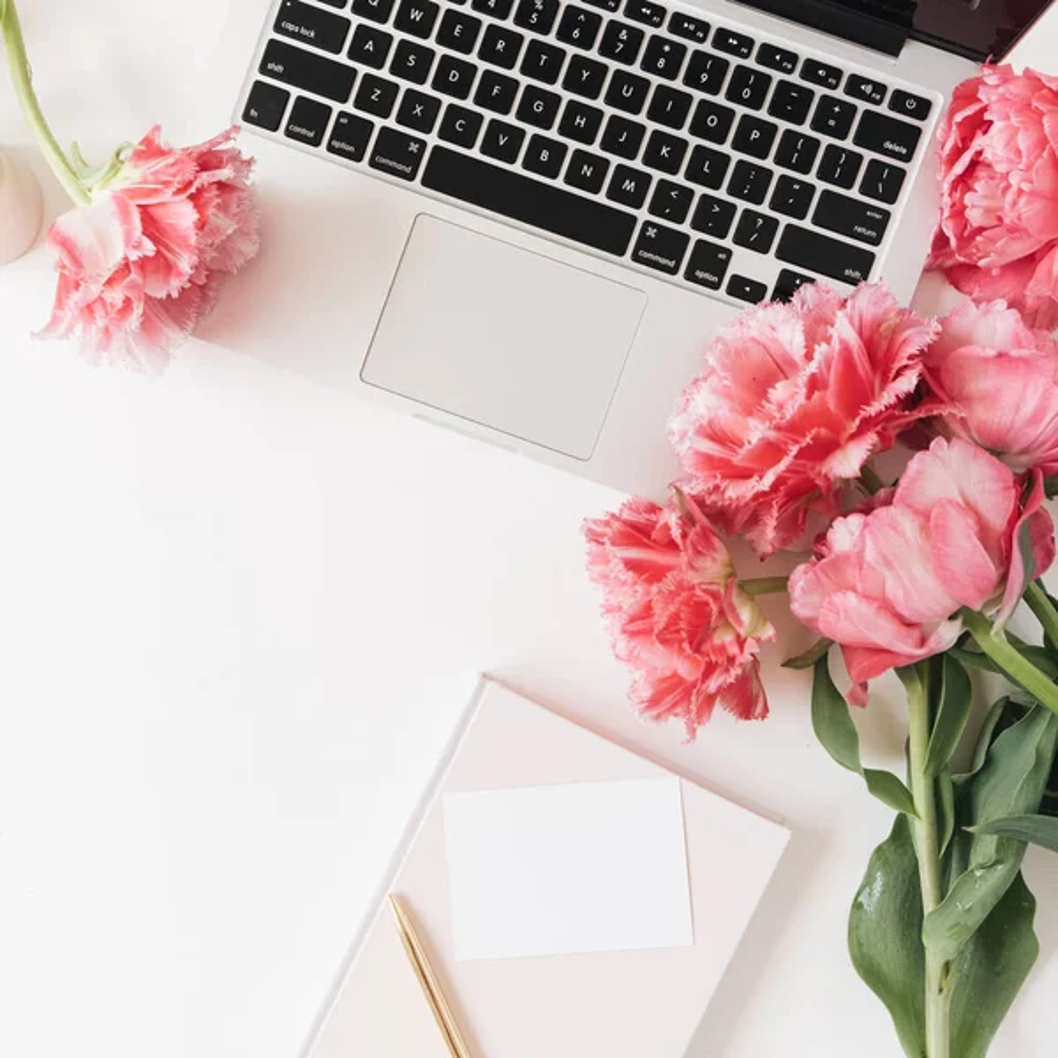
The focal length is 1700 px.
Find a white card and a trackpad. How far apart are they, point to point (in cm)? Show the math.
White card: pixel (568, 870), depth ≈ 77.1 cm
Trackpad: pixel (503, 337), depth ≈ 74.0 cm
Gap in the image plane ≈ 24.0 cm
Depth gap = 77.1 - 74.0 = 3.1 cm
Straight-line distance = sqrt(gap in the image plane^2 + depth gap^2) = sqrt(24.0^2 + 3.1^2) = 24.2 cm
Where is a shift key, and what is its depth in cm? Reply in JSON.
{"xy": [824, 254], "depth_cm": 72.5}
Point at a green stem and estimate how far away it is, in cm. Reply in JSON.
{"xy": [926, 863], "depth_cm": 73.7}
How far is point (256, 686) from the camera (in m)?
0.79
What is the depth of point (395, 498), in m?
0.78
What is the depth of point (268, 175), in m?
0.73
